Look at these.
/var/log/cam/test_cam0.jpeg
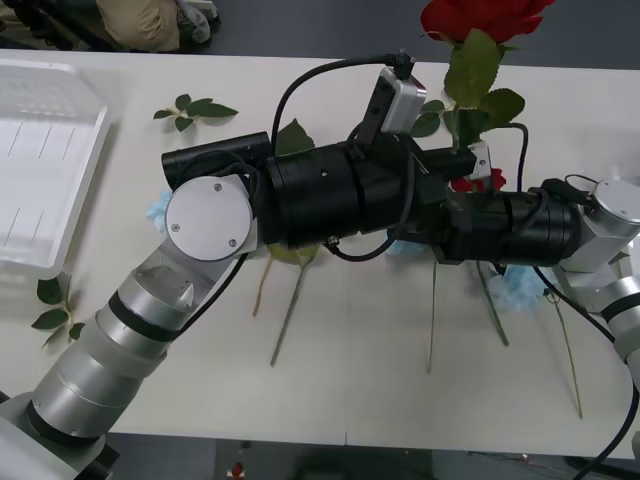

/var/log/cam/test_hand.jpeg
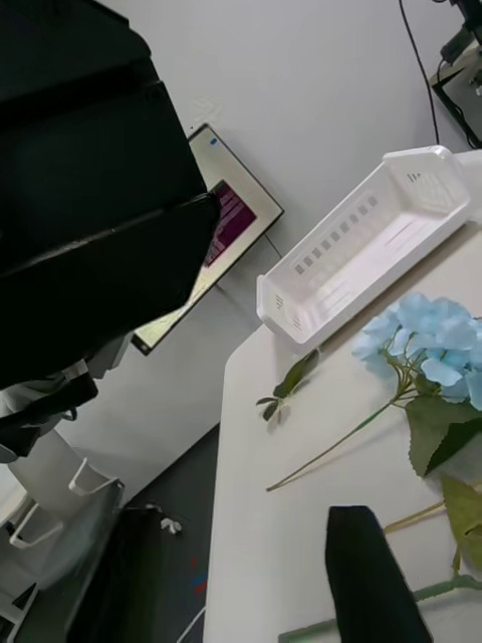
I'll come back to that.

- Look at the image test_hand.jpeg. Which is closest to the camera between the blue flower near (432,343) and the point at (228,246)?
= blue flower near (432,343)
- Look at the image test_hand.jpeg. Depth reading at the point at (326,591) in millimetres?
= 329
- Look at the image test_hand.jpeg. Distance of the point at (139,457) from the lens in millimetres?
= 2880
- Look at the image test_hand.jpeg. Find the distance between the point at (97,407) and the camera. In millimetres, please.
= 2707
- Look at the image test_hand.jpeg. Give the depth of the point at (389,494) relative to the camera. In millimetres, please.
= 352
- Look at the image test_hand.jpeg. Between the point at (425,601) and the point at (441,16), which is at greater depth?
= point at (441,16)
